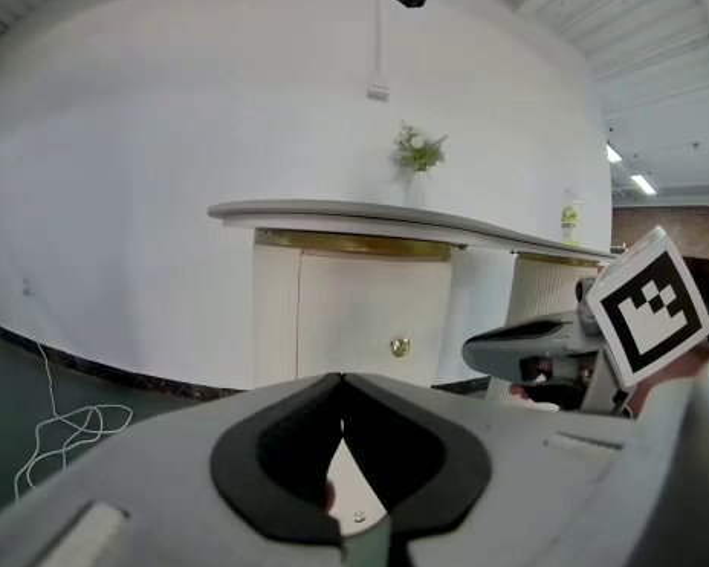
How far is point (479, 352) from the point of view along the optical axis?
0.614 feet

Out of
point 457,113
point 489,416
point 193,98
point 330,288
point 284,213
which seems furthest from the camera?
point 457,113

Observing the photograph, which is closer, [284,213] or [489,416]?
[489,416]

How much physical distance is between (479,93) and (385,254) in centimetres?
111.1

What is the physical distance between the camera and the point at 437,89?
0.760m

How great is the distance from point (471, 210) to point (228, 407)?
1.029 meters

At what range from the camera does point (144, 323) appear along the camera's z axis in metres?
0.706

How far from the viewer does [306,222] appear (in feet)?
0.712

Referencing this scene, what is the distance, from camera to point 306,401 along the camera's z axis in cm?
8.3

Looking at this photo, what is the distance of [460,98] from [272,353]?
46.47 inches

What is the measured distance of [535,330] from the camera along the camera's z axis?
177 millimetres

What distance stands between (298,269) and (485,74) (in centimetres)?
131.5

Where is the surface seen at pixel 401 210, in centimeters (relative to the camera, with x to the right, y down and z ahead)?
(4.3, -6.6, 20.1)

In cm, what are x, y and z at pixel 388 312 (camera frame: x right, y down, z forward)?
(4.6, 3.9, 30.6)

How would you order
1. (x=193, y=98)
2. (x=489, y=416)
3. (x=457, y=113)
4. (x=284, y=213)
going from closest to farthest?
(x=489, y=416)
(x=284, y=213)
(x=193, y=98)
(x=457, y=113)

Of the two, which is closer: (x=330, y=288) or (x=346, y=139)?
(x=330, y=288)

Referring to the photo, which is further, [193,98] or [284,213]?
[193,98]

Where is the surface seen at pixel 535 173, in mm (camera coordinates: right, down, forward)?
(919, -533, 924)

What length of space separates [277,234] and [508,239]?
335 mm

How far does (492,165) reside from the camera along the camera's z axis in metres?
0.868

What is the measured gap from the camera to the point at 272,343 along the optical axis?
1.133 feet

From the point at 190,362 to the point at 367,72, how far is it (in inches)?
53.38

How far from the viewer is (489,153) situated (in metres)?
0.855
